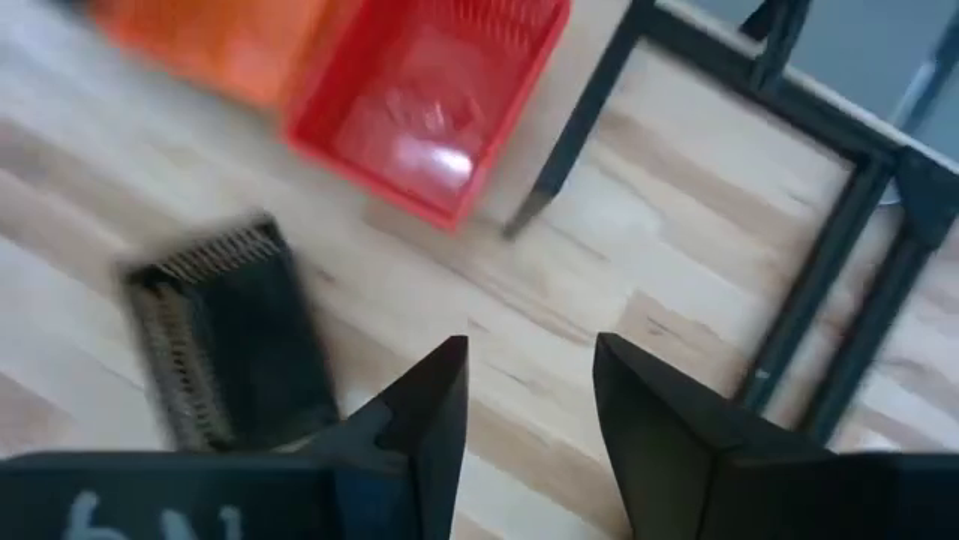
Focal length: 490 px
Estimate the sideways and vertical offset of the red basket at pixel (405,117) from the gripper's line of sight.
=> The lateral and vertical move bringing the gripper in line with the red basket at pixel (405,117) is 6.6 centimeters left and 3.9 centimeters up.
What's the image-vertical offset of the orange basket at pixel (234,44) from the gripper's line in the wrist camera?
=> In the gripper's frame, the orange basket at pixel (234,44)'s up/down displacement from the approach line is 8.8 centimeters up.
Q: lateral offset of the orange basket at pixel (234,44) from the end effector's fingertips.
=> With respect to the gripper tips, the lateral displacement of the orange basket at pixel (234,44) is 18.7 centimeters left.
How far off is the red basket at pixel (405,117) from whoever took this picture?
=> The red basket at pixel (405,117) has a depth from the camera of 33.5 centimeters.
